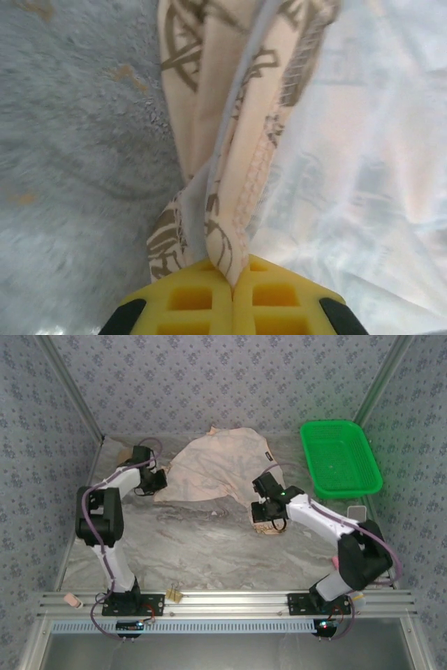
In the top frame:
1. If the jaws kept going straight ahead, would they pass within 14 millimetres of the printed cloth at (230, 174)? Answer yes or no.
No.
